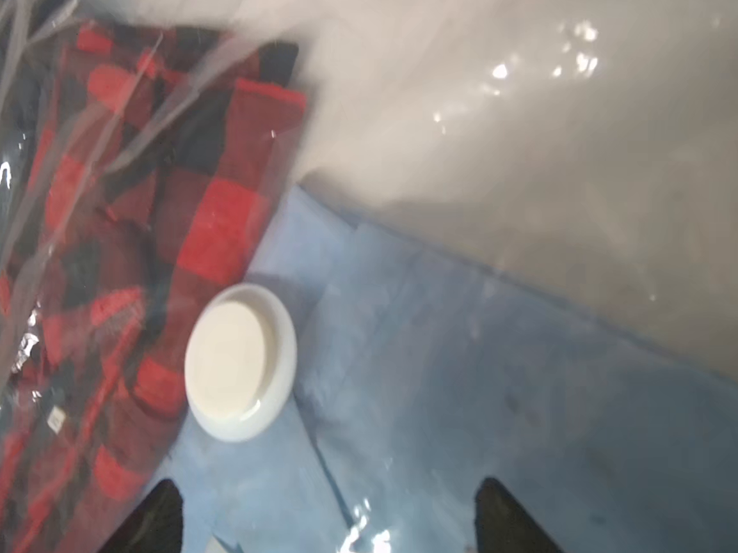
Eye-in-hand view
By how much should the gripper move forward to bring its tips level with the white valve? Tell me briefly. Around 5.7 cm to go.
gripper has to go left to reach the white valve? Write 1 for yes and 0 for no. 1
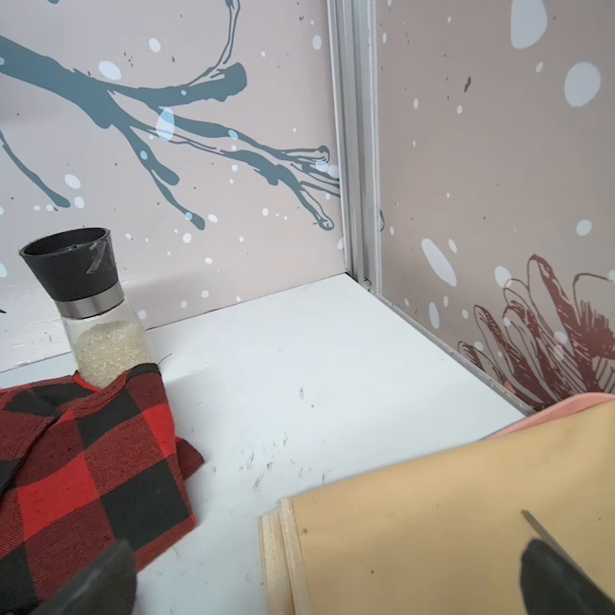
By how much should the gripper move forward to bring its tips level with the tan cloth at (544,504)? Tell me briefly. Around 9.8 cm to go.
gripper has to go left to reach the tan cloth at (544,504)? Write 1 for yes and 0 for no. 0
